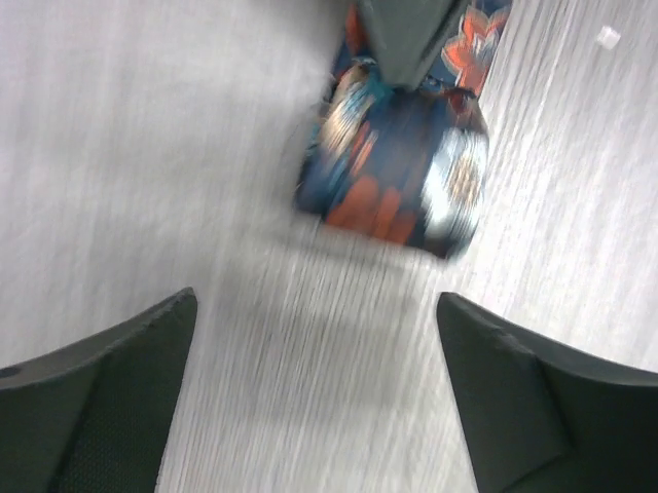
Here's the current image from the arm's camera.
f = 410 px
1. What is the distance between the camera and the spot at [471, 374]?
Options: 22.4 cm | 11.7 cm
11.7 cm
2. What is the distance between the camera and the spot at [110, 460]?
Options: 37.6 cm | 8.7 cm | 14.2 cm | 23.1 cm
8.7 cm
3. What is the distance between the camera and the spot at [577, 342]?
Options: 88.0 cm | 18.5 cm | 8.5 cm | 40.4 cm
18.5 cm
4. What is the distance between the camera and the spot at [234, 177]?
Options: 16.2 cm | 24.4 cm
16.2 cm
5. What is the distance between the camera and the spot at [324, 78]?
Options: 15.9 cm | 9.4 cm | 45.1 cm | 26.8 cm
15.9 cm
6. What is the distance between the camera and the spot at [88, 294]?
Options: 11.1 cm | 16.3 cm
16.3 cm
